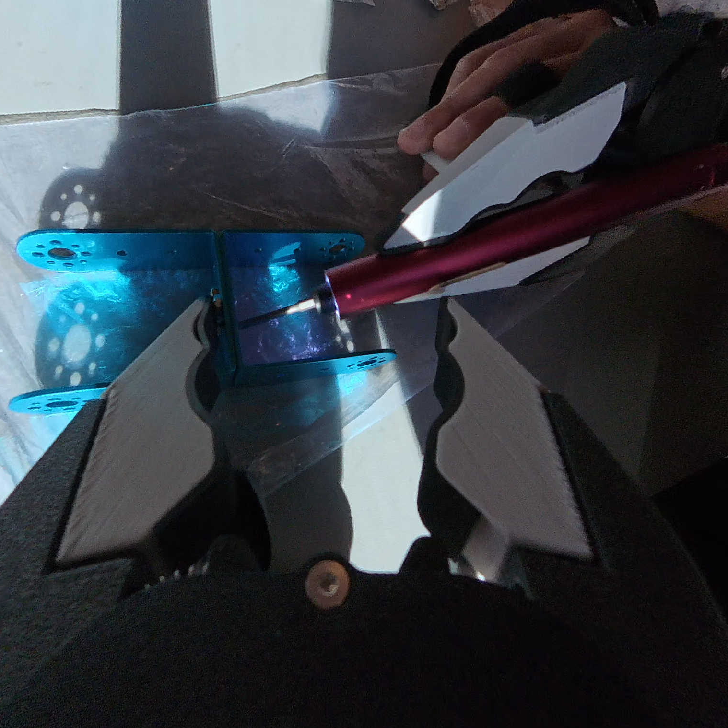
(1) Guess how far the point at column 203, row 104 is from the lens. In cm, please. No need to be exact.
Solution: 18 cm
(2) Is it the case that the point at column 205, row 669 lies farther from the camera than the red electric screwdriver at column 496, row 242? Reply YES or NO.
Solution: NO
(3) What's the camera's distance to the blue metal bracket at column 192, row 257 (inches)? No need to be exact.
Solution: 6 in
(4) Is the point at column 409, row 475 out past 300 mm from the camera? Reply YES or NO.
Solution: NO
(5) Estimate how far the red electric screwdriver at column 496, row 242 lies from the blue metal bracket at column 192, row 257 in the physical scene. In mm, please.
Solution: 118 mm
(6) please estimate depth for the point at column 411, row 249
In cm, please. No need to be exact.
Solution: 14 cm
